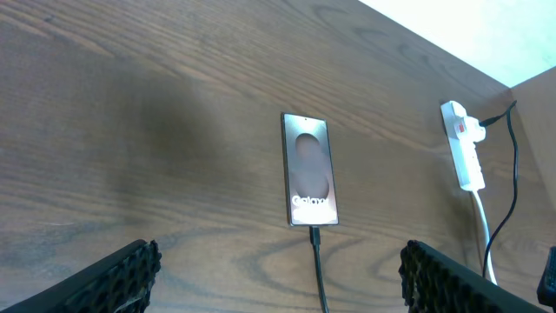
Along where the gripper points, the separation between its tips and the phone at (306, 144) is 12 in.
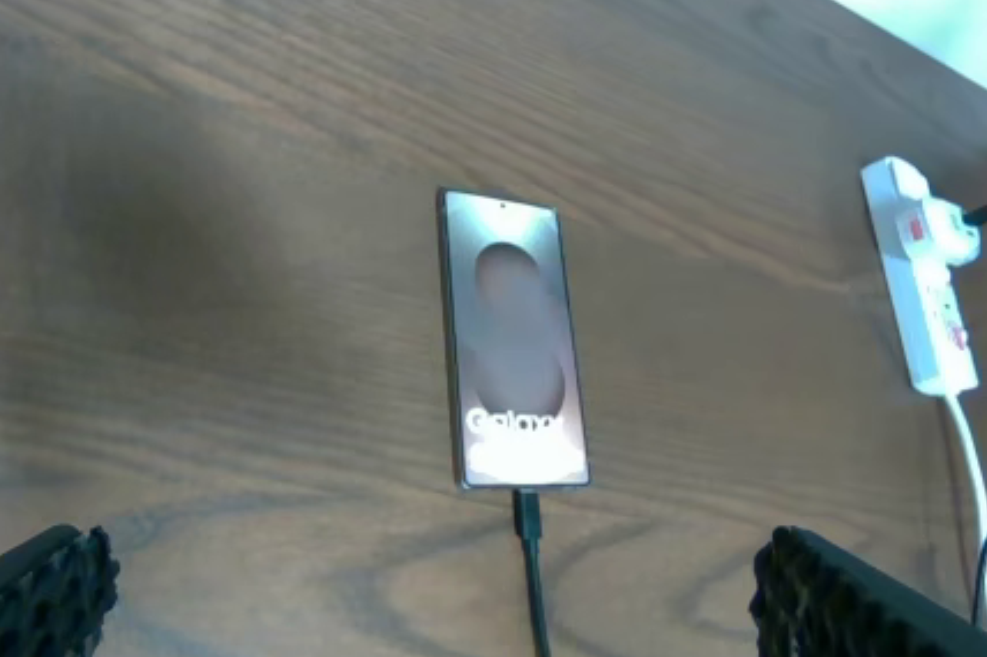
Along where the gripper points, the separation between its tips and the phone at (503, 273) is 12 in.
